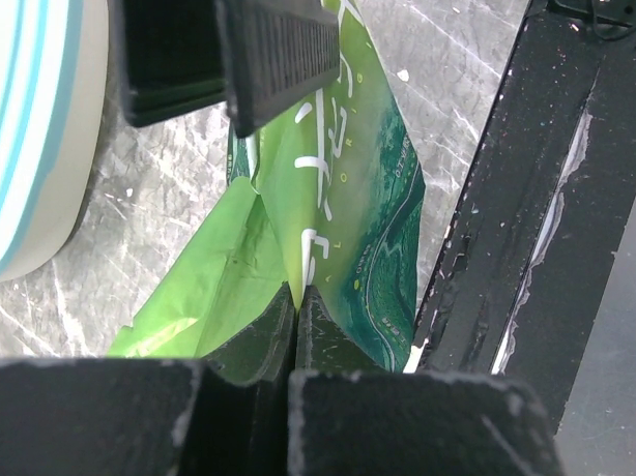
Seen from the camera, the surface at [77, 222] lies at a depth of 13.5 in.
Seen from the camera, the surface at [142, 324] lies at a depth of 6.7 in.
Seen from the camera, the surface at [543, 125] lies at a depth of 12.0 in.
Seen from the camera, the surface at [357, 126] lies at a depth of 6.6 in.
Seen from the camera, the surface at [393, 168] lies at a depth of 7.7 in.
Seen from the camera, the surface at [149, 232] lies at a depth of 13.2 in.
